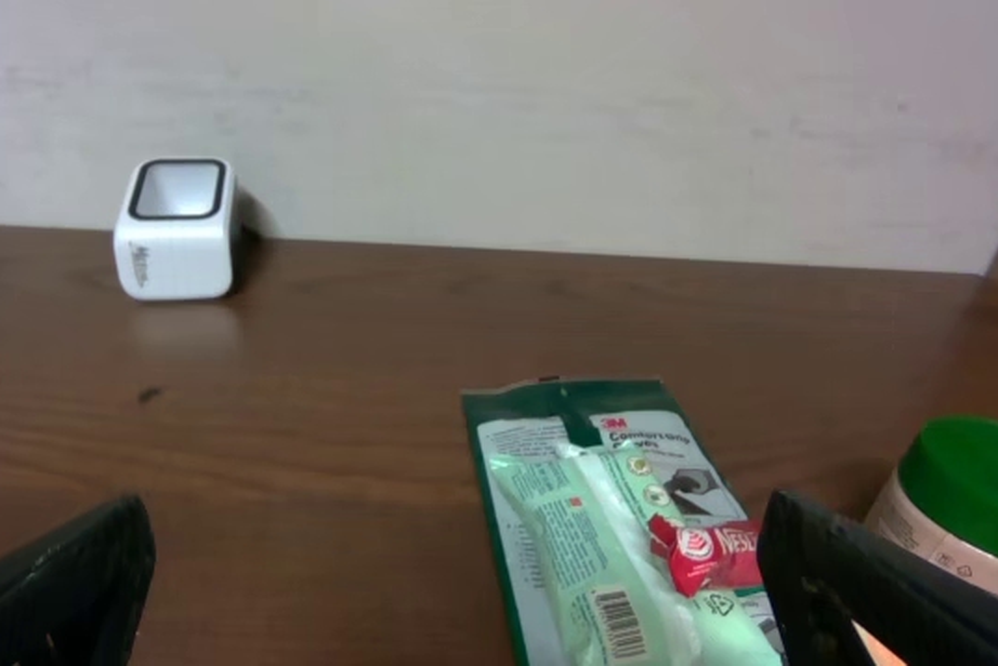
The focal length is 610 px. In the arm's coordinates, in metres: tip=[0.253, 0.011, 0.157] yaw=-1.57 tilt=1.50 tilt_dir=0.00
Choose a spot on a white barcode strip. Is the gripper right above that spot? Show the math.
White barcode strip: pixel (623, 629)
Where the gripper would land: below the picture
Offset right in the picture ≈ 0.070 m
Offset up in the picture ≈ 0.080 m
Picture right, in the arm's axes = (cos(yaw), sin(yaw)) = (cos(-1.57), sin(-1.57)) = (0.001, -1.000)
Picture up, in the arm's axes = (-sin(yaw), cos(yaw)) = (1.000, 0.001)
Move = offset right × picture right + offset up × picture up = 0.070 × (0.001, -1.000) + 0.080 × (1.000, 0.001) = (0.080, -0.070) m
Goal = tip + move = (0.253, 0.011) + (0.080, -0.070) = (0.333, -0.059) m
Distance to move = √(0.080² + (-0.070)²) = 0.106 m
Lined up (within 0.02 m)? 0.106 ≥ 0.02, so no
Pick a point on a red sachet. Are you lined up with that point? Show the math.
Red sachet: pixel (709, 555)
Where the gripper would land: below the picture
Offset right in the picture ≈ 0.104 m
Offset up in the picture ≈ 0.097 m
Picture right, in the arm's axes = (cos(yaw), sin(yaw)) = (cos(-1.57), sin(-1.57)) = (0.001, -1.000)
Picture up, in the arm's axes = (-sin(yaw), cos(yaw)) = (1.000, 0.001)
Move = offset right × picture right + offset up × picture up = 0.104 × (0.001, -1.000) + 0.097 × (1.000, 0.001) = (0.097, -0.104) m
Goal = tip + move = (0.253, 0.011) + (0.097, -0.104) = (0.350, -0.093) m
Distance to move = √(0.097² + (-0.104)²) = 0.142 m
Lined up (within 0.02 m)? 0.142 ≥ 0.02, so no
